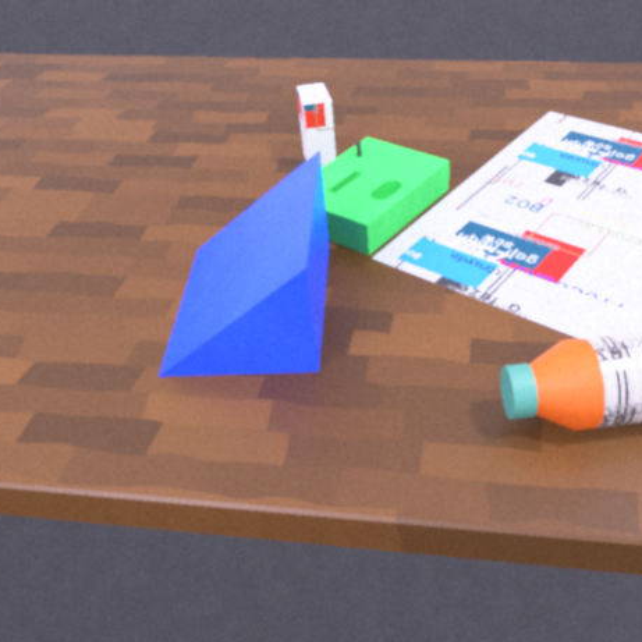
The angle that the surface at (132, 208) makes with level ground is 0°.
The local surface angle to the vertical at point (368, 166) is 89°.
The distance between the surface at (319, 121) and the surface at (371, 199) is 11 cm.
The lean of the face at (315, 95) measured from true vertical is 88°.
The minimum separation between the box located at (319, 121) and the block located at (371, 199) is 2 cm.
